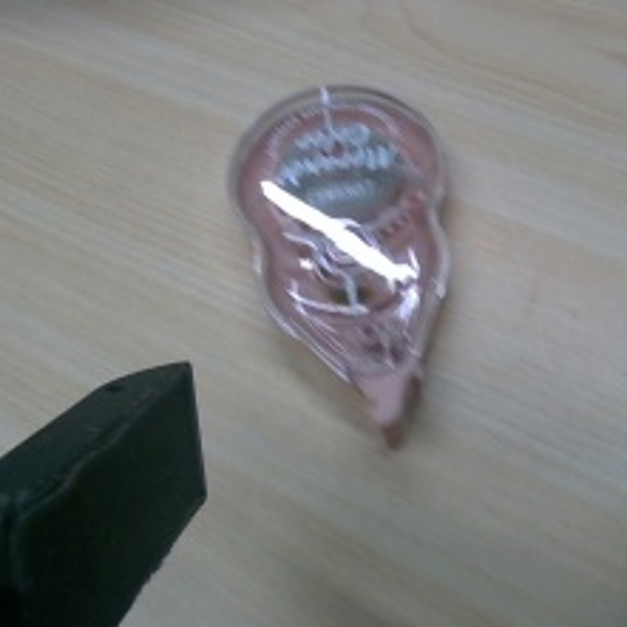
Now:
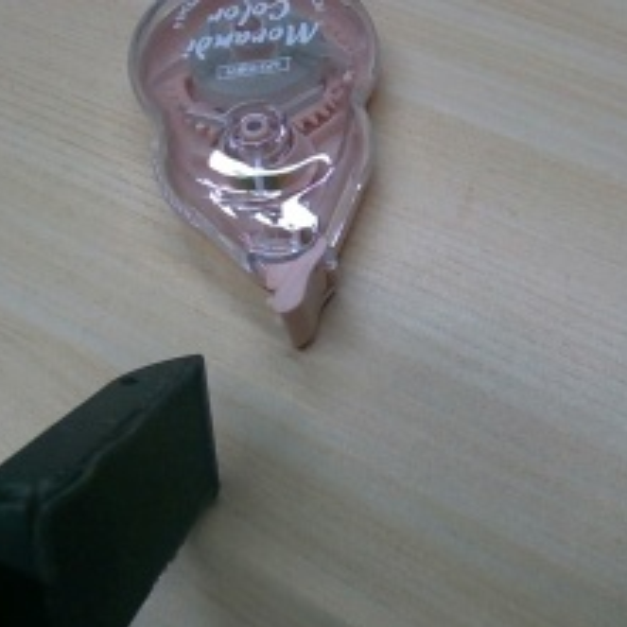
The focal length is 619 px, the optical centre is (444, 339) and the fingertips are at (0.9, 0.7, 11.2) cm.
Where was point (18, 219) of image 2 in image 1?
[135, 327]
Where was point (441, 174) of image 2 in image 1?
[507, 278]
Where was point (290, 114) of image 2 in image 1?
[372, 228]
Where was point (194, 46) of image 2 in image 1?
[287, 172]
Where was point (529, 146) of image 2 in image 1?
[585, 248]
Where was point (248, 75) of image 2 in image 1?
[335, 198]
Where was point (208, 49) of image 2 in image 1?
[300, 175]
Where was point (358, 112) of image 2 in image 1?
[433, 225]
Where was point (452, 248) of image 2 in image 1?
[521, 349]
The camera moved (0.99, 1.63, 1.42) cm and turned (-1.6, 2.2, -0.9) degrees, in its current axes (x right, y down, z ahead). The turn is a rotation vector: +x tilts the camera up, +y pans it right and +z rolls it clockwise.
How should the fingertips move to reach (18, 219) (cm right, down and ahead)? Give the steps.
In image 1: (135, 327)
Lens distortion: small
With the camera's turn undone = (135, 327) rotated by (1.6, -2.2, 0.9) degrees = (105, 304)
Shift in x = 105 − 18 = 87 px
Pixels from centre = 105 − 444 = -339 px
Depth = (focal length × move right − pixels from centre × move ahead) / shift = (619 × 0.99 − (-339) × 1.42) / 87 = (612.81 − (-481.38)) / 87 = 1094.19 / 87 = 12.6 cm
Right of the camera = (x − centre x) × depth / focal length = (18 − 444) × 12.6 / 619 = -8.7 cm
Down from the camera = (y − centre y) × depth / focal length = (219 − 339) × 12.6 / 619 = -2.4 cm
From the fingertips = (right, down, depth) − fingertips = (-8.7, -2.4, 12.6) − (0.9, 0.7, 11.2) = (-9.6, -3.1, 1.4) cm
Would closing now pinch that exact spot? no
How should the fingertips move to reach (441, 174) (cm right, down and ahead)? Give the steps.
In image 1: (507, 278)
Lens distortion: small
With the camera's turn undone = (507, 278) rotated by (1.6, -2.2, 0.9) degrees = (484, 262)
Shift in y = 262 − 174 = 88 px
Pixels from centre = 262 − 339 = -77 px
Depth = (focal length × move down − pixels from centre × move ahead) / shift = (619 × 1.63 − (-77) × 1.42) / 88 = (1008.97 − (-109.34)) / 88 = 1118.31 / 88 = 12.7 cm
Right of the camera = (x − centre x) × depth / focal length = (441 − 444) × 12.7 / 619 = -0.1 cm
Down from the camera = (y − centre y) × depth / focal length = (174 − 339) × 12.7 / 619 = -3.4 cm
From the fingertips = (right, down, depth) − fingertips = (-0.1, -3.4, 12.7) − (0.9, 0.7, 11.2) = (-1.0, -4.1, 1.5) cm
Would closing now pinch that exact spot? no
